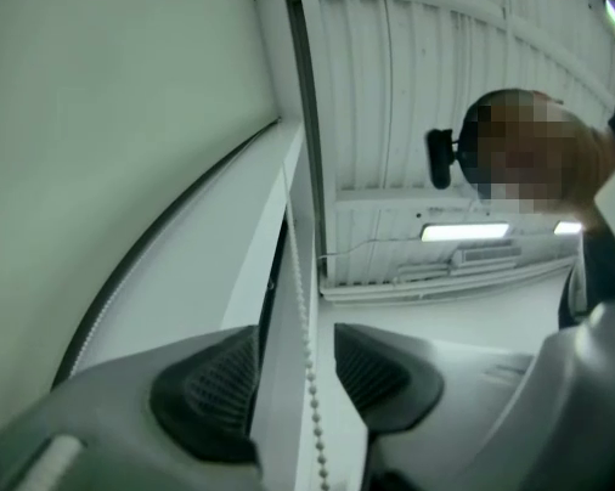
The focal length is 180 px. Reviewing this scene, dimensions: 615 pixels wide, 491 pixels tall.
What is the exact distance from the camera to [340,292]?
2277 mm

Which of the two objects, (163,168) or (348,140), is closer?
(163,168)

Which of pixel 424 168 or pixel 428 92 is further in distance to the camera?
pixel 424 168

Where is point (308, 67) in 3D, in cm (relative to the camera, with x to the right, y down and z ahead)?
(3.0, -108.8, 83.9)

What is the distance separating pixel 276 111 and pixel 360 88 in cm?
66.8

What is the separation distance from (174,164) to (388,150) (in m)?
1.56

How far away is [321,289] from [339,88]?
2.06 metres

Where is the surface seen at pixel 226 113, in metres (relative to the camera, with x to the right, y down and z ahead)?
(-0.214, -0.361, 0.398)

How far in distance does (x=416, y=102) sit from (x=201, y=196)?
1.60 meters

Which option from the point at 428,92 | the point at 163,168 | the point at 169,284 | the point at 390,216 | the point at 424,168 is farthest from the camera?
the point at 390,216

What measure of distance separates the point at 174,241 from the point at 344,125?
143.0cm

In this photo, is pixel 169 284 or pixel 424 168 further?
pixel 424 168

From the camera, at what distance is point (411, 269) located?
231.1cm

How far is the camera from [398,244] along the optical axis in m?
2.11

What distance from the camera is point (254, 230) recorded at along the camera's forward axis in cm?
24.3

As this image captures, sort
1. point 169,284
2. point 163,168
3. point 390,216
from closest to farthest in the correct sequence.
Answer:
point 169,284, point 163,168, point 390,216

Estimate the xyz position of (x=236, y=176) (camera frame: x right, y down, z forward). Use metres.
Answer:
(-0.161, -0.158, 0.380)

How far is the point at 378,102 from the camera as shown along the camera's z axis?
109.0 cm

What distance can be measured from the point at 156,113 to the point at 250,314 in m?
0.33

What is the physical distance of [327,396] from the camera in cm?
173.6

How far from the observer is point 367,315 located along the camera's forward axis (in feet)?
7.99

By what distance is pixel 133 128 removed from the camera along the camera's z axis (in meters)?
0.15

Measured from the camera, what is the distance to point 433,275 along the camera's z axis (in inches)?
87.21
